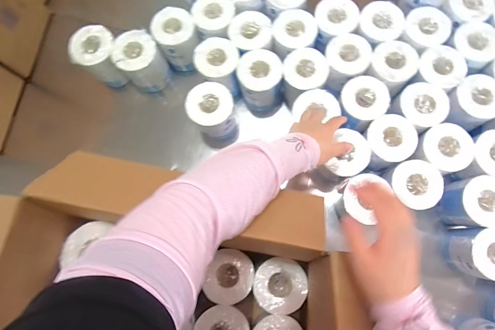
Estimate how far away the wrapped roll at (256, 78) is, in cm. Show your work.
Edges: (259, 49), (259, 116)
Physical size ≈ 16.1 cm
Apparent size = 116 - 49 = 67 px
Focal length ≈ 290 px
Distance = focal length · physical size / apparent size = 290 · 16.1 / 67 = 69.7 cm
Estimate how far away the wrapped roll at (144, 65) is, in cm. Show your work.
Edges: (117, 36), (167, 85)
Physical size ≈ 16.9 cm
Apparent size = √((167 - 117)² + (85 - 36)²) = 70 px
Distance = focal length · physical size / apparent size = 290 · 16.9 / 70 = 70.0 cm
